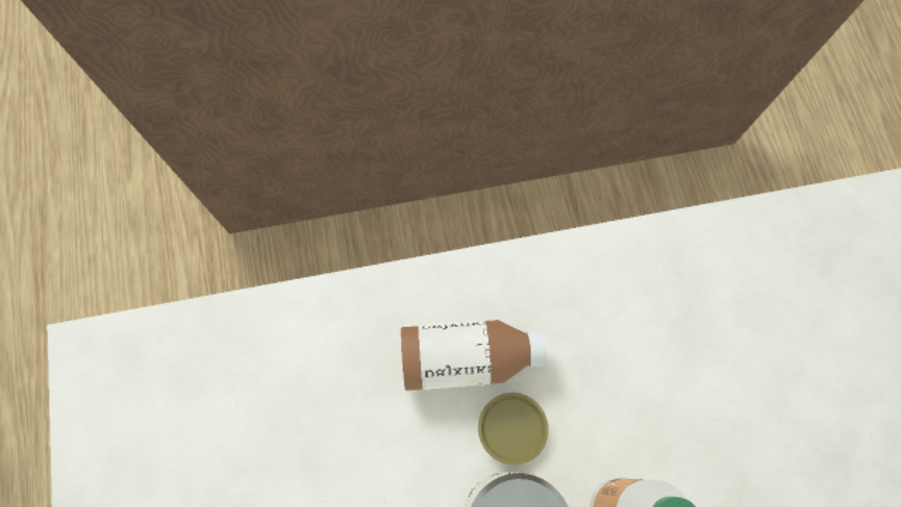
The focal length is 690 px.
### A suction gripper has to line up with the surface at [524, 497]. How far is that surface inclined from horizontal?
0°

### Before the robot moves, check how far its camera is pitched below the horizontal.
73°

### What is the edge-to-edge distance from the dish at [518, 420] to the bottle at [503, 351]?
0.5 inches

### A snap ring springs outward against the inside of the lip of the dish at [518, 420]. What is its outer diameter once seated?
2.1 inches

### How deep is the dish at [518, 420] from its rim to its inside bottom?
0.3 inches

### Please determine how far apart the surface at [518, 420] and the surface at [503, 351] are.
2.9 inches

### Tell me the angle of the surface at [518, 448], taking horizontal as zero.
1°

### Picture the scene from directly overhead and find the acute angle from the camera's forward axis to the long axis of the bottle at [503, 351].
83°

